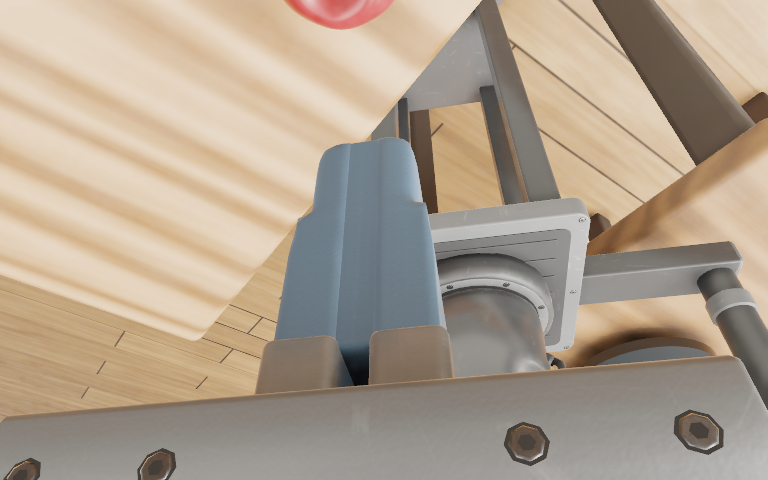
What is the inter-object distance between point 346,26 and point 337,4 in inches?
0.40

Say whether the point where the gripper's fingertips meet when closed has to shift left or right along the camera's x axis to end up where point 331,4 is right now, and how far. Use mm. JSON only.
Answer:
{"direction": "left", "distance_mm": 23}

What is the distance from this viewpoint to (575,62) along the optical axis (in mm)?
1302

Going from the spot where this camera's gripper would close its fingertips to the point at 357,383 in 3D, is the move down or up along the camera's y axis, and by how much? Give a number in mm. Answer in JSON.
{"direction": "down", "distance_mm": 32}

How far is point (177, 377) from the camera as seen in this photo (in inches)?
92.35

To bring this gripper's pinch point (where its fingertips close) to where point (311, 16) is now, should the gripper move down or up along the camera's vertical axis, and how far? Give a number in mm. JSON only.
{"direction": "up", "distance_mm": 93}

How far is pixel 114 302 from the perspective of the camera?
501 millimetres

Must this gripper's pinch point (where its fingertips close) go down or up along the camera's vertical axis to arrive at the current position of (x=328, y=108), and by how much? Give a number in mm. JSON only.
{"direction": "up", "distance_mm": 76}

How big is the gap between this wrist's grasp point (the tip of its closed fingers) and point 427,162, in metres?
1.065

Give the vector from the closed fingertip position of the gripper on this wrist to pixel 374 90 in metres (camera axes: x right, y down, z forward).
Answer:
(-0.005, -0.085, 0.213)

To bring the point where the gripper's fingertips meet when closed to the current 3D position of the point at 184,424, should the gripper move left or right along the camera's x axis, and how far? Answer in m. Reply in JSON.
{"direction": "left", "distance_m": 0.024}

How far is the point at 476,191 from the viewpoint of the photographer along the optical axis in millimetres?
1590

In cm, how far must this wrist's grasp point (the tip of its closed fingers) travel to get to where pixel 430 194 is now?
98.6

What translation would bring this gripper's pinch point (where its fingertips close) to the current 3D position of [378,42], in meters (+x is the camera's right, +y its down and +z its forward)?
(-0.002, -0.107, 0.191)

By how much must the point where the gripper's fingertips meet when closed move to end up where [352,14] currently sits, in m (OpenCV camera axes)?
(-0.013, -0.092, 0.114)

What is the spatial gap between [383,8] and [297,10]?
3.9 centimetres

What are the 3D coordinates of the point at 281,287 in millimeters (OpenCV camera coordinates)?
(-356, 165, 1909)

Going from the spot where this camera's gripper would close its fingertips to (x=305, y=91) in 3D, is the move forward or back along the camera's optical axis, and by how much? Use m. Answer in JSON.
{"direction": "forward", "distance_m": 0.214}

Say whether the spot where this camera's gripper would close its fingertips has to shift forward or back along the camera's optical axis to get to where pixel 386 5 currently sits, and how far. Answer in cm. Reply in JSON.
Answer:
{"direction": "forward", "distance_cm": 11.5}
